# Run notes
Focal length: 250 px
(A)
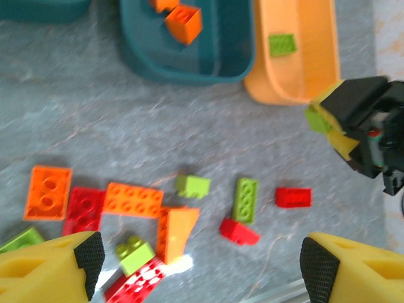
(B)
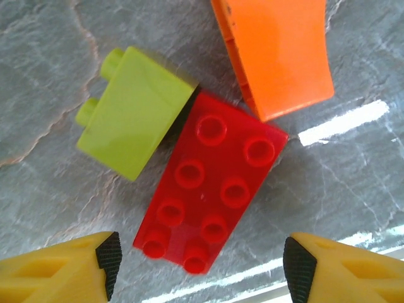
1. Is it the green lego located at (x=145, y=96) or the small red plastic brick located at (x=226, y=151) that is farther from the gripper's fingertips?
The green lego.
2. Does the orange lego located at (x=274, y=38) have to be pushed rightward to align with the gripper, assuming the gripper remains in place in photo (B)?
Nope.
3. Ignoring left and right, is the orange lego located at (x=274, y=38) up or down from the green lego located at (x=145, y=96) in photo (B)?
Up.
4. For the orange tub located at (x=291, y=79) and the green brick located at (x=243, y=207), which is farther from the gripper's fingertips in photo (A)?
The orange tub.
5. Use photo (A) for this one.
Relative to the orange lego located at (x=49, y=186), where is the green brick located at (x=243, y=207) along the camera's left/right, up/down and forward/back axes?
203 mm to the right; 48 mm down; 126 mm forward.
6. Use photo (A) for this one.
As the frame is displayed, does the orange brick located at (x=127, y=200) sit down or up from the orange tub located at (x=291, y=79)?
Down.
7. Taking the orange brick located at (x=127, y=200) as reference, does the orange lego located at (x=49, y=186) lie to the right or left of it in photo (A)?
Left.
